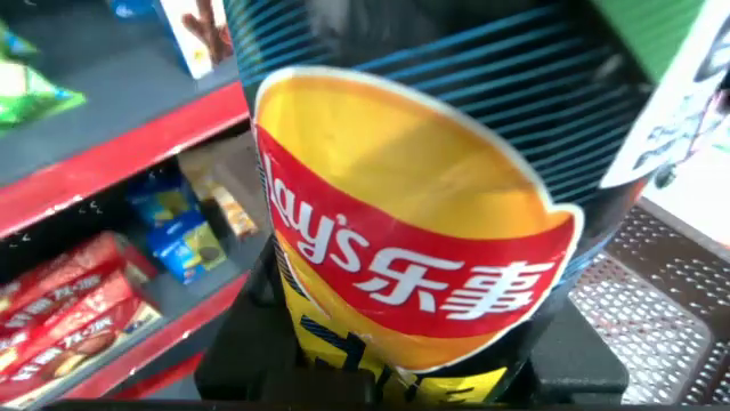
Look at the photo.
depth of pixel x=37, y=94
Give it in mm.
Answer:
Somewhere near 364 mm.
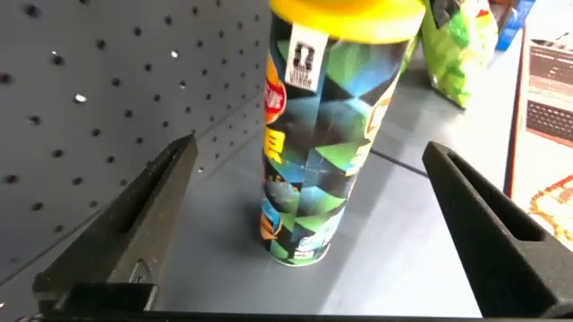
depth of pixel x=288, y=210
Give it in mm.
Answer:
Somewhere near 201 mm.
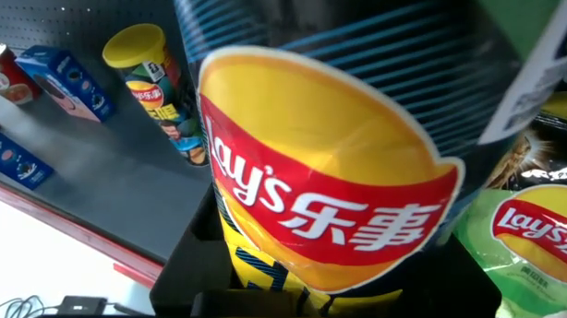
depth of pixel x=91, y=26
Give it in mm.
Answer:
Somewhere near 539 mm.
